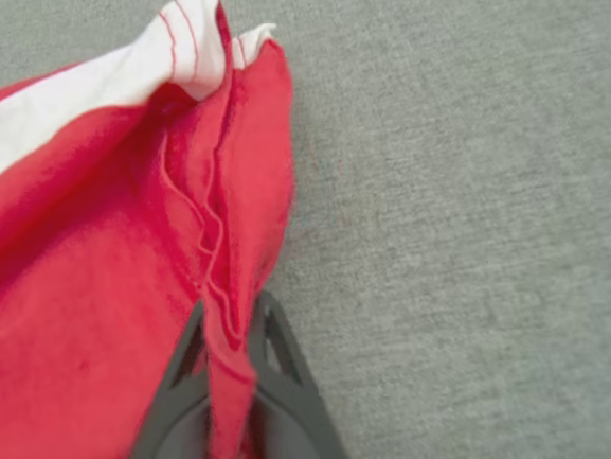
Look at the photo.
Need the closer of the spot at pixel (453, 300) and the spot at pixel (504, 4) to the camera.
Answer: spot at pixel (453, 300)
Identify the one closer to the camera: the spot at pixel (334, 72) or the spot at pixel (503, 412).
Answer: spot at pixel (503, 412)
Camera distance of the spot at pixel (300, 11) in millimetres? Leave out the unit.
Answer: 186
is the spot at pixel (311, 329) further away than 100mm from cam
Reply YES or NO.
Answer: YES
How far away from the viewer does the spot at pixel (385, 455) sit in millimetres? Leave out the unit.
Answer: 103
